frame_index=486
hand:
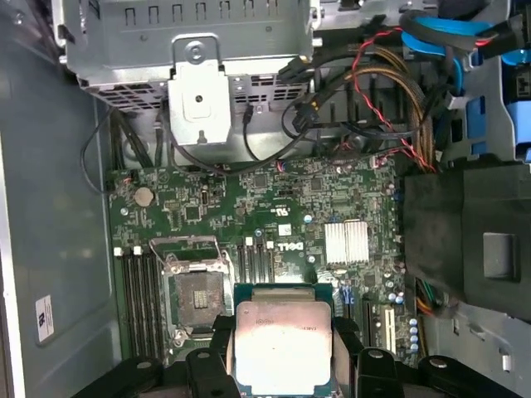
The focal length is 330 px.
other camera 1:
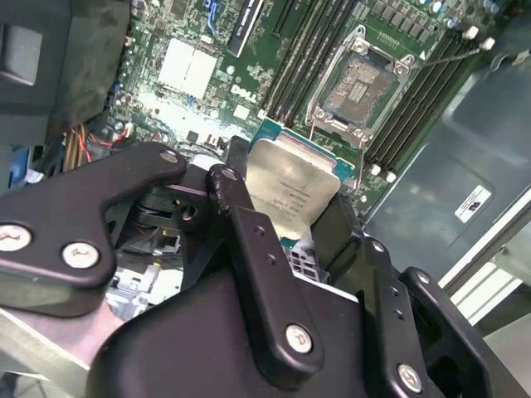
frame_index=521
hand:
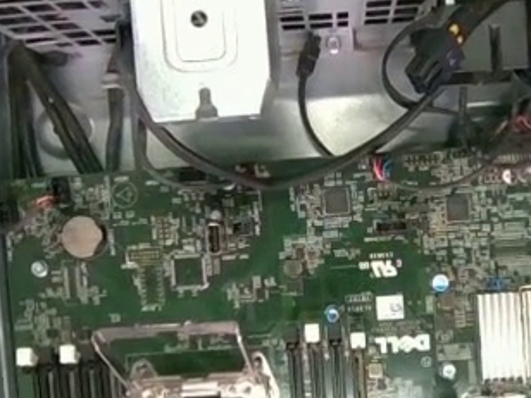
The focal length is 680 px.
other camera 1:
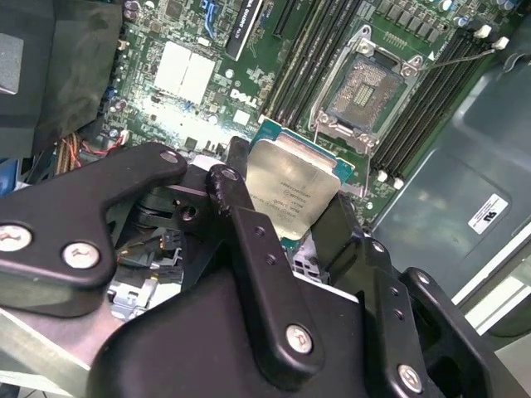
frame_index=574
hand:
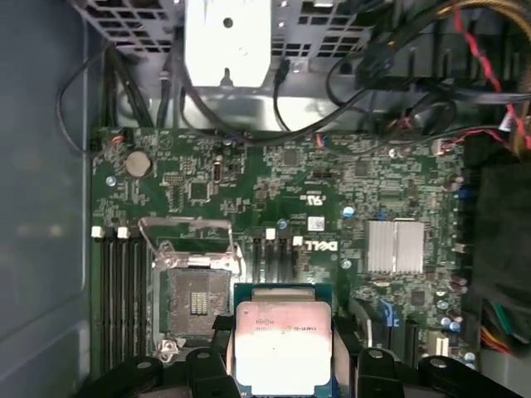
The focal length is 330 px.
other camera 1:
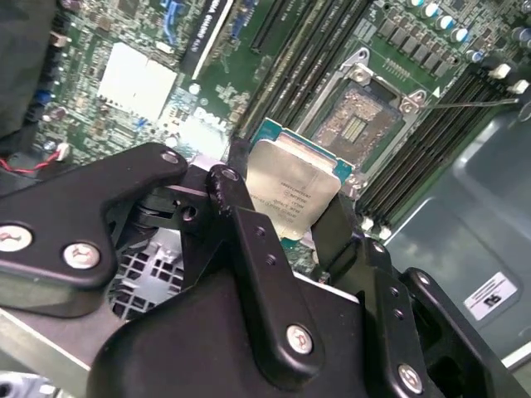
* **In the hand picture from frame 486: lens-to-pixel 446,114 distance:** 0.274 metres
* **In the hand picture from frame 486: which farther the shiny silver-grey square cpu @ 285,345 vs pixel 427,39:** pixel 427,39
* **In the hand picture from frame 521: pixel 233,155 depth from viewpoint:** 0.347 metres
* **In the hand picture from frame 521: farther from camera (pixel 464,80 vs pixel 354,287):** pixel 354,287
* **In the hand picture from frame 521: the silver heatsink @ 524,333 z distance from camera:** 0.309 metres
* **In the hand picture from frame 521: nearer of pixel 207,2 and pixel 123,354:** pixel 207,2
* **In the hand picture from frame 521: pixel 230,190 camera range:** 0.337 metres
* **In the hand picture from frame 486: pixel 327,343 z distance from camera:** 0.141 metres
